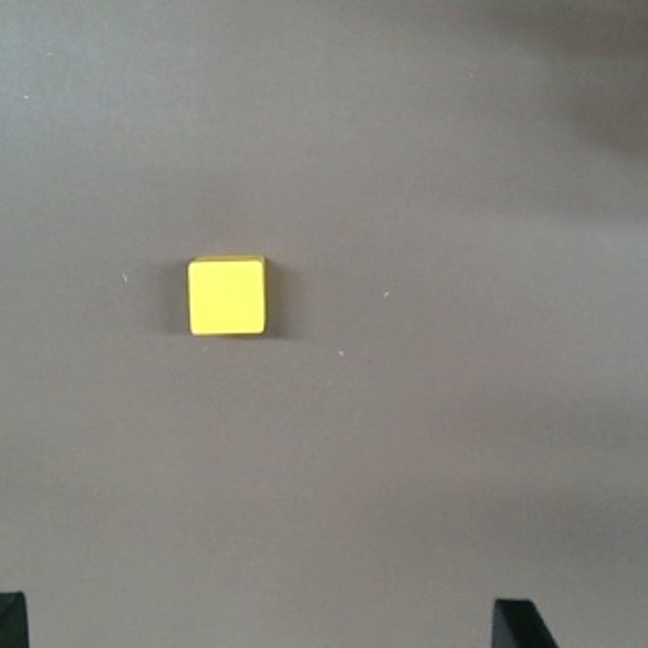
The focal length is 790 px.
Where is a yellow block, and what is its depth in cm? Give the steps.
Position in the image: (225, 285)
Opposite edges: (226, 256), (226, 334)
Span in pixels = 334 - 256 = 78 px
Actual span ≈ 5.2 cm
Distance from the camera = focal length * actual span / span in pixels = 790 * 5.2 / 78 = 52.7 cm
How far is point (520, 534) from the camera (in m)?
0.62
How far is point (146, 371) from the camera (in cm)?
59.3
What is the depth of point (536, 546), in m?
0.62
